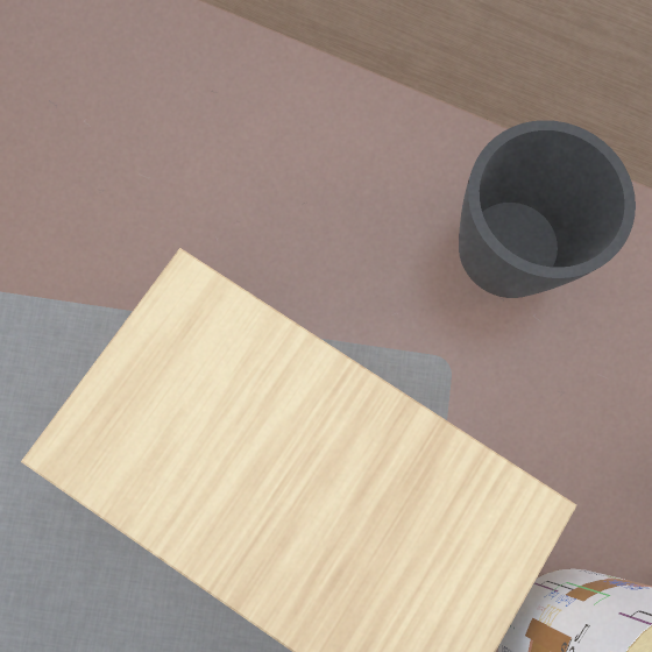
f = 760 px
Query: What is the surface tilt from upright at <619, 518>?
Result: roughly 90 degrees
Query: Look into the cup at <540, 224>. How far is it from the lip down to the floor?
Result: roughly 56 millimeters
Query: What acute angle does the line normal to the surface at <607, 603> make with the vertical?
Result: roughly 90 degrees
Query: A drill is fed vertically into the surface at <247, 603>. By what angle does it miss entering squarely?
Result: roughly 0 degrees
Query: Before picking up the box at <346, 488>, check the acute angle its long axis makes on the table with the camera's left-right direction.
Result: roughly 33 degrees
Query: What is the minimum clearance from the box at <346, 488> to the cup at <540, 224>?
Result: roughly 62 millimeters
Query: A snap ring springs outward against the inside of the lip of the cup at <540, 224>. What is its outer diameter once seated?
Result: roughly 57 millimeters
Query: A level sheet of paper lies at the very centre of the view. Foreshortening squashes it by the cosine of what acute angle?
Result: roughly 13 degrees
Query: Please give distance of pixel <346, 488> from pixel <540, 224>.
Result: roughly 159 millimeters
